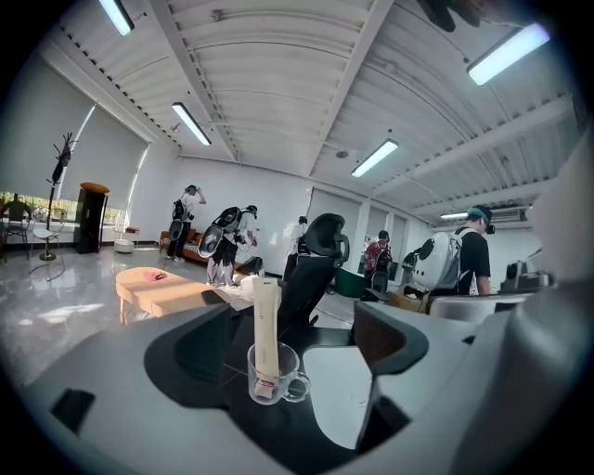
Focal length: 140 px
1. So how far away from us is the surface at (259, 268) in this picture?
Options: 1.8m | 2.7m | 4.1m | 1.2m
2.7m
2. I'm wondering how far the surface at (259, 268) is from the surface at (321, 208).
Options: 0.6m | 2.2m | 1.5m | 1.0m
2.2m
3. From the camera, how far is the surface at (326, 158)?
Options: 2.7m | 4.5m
2.7m
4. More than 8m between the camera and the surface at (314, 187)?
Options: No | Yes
No
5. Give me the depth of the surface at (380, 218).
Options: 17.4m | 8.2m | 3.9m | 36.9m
3.9m
